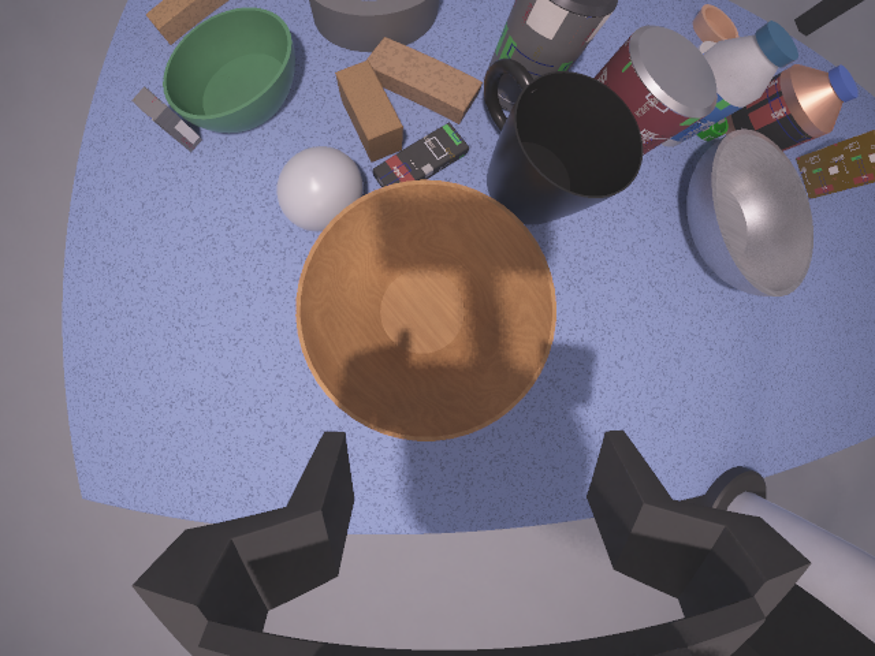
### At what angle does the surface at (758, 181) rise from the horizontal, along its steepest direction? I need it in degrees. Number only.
62

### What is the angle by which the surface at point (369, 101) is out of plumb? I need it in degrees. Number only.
90

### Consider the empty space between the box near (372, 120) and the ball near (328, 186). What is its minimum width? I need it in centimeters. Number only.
1.4

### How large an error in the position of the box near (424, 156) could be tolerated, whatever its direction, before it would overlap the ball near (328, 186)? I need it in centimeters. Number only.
1.2

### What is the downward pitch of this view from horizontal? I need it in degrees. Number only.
84

